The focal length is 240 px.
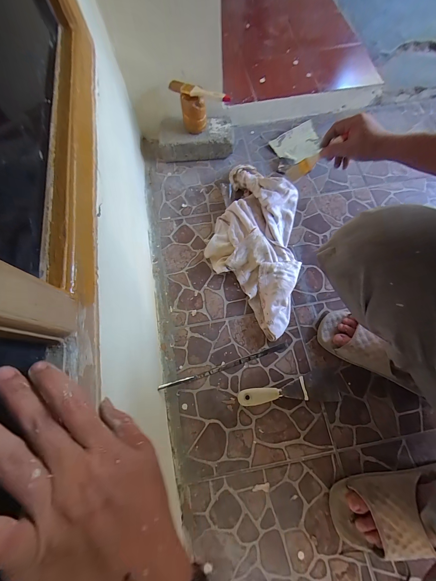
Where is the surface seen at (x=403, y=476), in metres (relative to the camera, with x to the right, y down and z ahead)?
(0.340, 0.340, 0.430)

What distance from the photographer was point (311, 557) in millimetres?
409

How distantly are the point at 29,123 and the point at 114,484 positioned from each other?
2.549ft

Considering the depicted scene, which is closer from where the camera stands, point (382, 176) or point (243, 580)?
point (243, 580)

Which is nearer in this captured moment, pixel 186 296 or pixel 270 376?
pixel 270 376

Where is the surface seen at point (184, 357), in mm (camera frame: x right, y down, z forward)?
(-75, 150, 523)

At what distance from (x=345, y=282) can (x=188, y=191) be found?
54.2 cm

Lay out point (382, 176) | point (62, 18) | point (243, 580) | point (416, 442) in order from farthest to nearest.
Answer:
1. point (382, 176)
2. point (416, 442)
3. point (243, 580)
4. point (62, 18)

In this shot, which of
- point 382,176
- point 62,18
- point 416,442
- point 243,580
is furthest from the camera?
point 382,176

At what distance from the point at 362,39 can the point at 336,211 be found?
763 millimetres

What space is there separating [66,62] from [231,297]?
1.617 ft

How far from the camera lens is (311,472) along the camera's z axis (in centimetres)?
44.9

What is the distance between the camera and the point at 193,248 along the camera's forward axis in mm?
609

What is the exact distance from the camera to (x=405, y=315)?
0.24 meters

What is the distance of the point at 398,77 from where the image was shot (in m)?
0.78

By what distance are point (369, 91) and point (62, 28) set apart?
2.830 ft

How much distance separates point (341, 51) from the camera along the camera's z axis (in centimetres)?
80.6

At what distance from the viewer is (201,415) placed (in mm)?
487

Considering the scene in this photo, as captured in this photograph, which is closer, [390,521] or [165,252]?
[390,521]

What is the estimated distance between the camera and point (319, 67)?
75.3 cm

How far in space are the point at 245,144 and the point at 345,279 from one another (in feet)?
2.11

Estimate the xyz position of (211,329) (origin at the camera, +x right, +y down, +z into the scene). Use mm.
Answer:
(-16, 90, 544)

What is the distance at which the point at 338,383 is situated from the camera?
0.50 m
